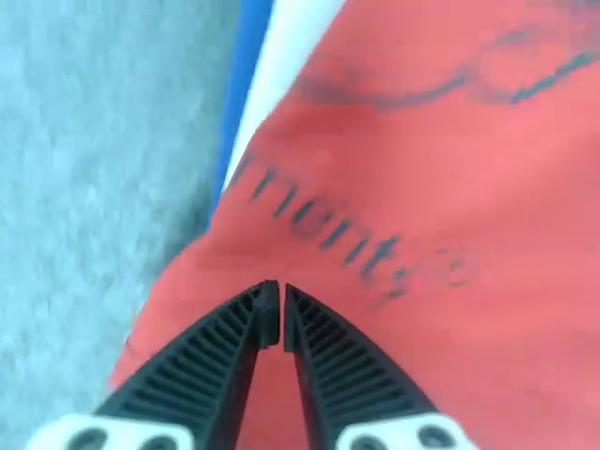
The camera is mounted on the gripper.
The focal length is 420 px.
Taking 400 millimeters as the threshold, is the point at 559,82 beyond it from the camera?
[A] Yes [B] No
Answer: [B] No
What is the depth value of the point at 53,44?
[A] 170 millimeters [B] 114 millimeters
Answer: [A] 170 millimeters
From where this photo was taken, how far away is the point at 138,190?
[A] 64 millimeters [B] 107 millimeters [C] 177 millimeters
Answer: [C] 177 millimeters
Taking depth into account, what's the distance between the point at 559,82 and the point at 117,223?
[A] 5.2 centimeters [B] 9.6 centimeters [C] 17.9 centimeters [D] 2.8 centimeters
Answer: [C] 17.9 centimeters
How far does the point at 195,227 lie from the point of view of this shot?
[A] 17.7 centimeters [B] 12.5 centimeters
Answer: [A] 17.7 centimeters
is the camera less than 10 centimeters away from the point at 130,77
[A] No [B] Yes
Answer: [A] No
